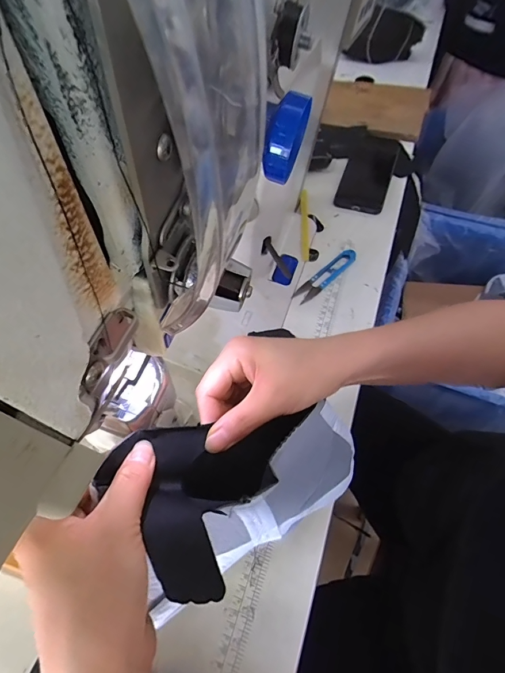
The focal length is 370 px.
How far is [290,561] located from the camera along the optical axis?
0.358 meters

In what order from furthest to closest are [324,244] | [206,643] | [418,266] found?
[418,266] > [324,244] > [206,643]

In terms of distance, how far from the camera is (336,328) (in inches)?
19.13

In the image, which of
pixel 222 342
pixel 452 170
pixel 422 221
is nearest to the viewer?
pixel 222 342

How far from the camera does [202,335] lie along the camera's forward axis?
471mm

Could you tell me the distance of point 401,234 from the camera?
1.897ft

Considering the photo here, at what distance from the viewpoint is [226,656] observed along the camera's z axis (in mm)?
328

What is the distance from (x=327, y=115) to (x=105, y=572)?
0.757 m

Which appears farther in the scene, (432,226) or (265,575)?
(432,226)

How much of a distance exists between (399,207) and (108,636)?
62.1 centimetres

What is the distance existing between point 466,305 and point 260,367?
222 mm

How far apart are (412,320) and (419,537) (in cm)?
28.6

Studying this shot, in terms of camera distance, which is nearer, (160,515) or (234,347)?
(160,515)

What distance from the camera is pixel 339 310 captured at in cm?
49.9

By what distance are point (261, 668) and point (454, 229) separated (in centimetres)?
84.2

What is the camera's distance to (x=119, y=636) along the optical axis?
6.36 inches

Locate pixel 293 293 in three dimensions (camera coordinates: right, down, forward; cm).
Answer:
(5.7, -6.1, 51.6)

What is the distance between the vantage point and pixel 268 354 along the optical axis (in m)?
0.260

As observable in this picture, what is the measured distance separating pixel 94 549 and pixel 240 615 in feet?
0.757

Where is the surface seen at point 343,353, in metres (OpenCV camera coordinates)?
(0.068, 0.013, 0.277)

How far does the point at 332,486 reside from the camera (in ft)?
0.986

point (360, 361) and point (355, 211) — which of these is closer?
point (360, 361)

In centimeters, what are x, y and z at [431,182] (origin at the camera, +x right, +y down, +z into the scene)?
(50.0, -42.9, 102.2)
